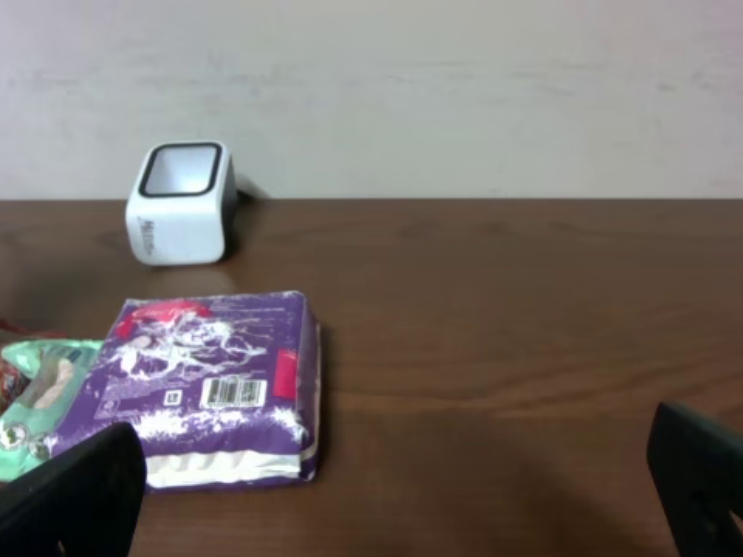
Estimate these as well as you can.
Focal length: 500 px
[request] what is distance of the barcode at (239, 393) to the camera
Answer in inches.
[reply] 10.0 inches
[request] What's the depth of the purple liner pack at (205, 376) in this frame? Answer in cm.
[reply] 26.3 centimeters
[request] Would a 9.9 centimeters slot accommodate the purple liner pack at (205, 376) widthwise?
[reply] no
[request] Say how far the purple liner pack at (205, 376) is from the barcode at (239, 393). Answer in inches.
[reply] 0.9 inches
